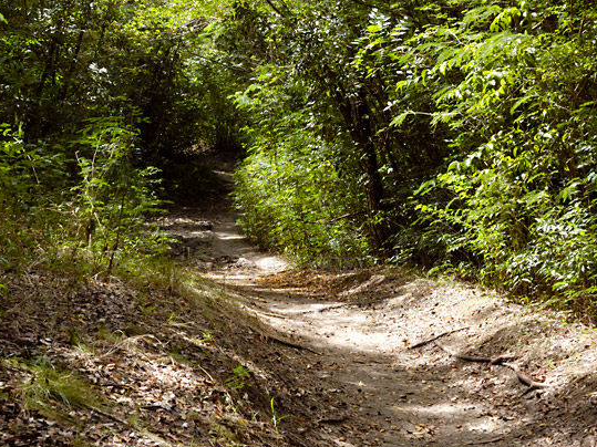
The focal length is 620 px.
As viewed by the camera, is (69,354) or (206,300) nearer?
(69,354)

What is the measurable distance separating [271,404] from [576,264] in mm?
3281

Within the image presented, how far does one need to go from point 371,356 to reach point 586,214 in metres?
3.22

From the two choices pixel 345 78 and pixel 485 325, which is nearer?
pixel 485 325

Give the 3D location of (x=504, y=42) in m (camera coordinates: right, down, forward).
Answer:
(1.87, -1.63, 5.72)

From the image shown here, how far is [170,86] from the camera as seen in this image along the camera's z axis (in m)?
20.4

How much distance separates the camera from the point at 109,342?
4745 millimetres

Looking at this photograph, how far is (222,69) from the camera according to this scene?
19.3 metres

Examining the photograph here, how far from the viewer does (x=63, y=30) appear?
8.34 m

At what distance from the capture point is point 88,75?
29.8ft

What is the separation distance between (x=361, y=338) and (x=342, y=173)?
4936 millimetres

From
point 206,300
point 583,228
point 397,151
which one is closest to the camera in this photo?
point 583,228

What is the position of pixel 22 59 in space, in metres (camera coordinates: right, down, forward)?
(-3.72, -2.20, 8.56)

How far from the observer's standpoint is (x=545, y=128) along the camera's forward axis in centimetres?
661

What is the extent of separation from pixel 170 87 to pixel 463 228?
1406cm

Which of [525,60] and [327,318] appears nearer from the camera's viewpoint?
[525,60]

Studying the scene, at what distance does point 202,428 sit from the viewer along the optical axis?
163 inches

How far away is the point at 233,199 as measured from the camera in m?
25.4

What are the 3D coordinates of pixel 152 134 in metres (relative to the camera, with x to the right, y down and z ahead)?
(-5.23, -3.16, 22.49)

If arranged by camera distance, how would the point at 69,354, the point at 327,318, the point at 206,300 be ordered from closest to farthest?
1. the point at 69,354
2. the point at 206,300
3. the point at 327,318

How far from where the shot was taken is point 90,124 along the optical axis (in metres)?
8.20

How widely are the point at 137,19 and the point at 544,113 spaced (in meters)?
11.5

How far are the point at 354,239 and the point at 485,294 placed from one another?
5053 mm
